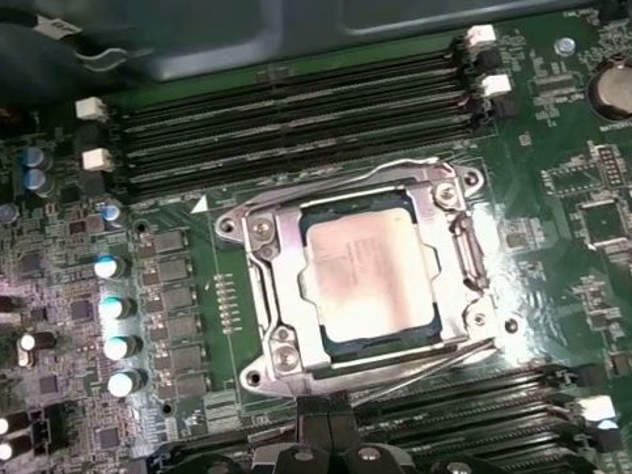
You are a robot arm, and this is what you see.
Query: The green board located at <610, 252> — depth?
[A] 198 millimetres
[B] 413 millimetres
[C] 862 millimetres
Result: [A] 198 millimetres
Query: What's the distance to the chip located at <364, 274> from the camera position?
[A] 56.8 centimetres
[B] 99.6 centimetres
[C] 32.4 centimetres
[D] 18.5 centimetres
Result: [D] 18.5 centimetres
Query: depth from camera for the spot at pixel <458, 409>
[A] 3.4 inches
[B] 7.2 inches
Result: [B] 7.2 inches
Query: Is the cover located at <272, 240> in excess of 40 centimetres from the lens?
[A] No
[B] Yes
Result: [A] No
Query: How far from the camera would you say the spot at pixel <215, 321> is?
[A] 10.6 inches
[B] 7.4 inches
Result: [B] 7.4 inches
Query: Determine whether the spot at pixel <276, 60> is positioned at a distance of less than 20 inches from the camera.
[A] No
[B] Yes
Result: [B] Yes
